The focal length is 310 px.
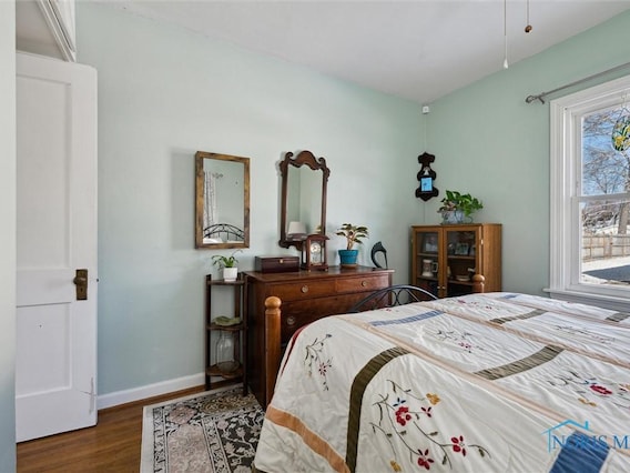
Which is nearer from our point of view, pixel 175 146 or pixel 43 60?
pixel 43 60

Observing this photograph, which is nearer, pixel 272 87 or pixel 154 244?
pixel 154 244

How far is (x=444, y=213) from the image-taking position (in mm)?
3047

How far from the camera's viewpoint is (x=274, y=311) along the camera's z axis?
1504mm

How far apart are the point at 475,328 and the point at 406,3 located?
2.06 m

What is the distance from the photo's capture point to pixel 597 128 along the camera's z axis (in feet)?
7.83

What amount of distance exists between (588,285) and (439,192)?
154 cm

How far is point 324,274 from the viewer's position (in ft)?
7.77

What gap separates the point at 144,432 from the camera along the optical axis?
5.89 ft

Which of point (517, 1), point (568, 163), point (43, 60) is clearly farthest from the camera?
point (568, 163)

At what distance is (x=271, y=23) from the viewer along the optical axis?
2.23 metres

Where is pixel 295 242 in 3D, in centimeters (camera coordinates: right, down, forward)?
(-17, 5, 271)

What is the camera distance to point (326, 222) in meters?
2.96

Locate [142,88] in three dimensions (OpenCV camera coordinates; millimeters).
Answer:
(-1221, -1046, 2163)

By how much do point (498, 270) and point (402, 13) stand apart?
2.24 metres

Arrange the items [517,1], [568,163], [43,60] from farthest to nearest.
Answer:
[568,163]
[517,1]
[43,60]

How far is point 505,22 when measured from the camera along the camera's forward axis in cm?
224

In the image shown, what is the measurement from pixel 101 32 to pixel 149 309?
6.24 feet

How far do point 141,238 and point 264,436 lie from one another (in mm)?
1580

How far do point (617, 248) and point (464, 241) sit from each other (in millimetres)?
1018

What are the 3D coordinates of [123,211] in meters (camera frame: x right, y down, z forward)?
(-1.32, -0.17, 2.10)

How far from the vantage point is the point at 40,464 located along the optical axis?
1547mm

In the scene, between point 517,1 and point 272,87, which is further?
point 272,87
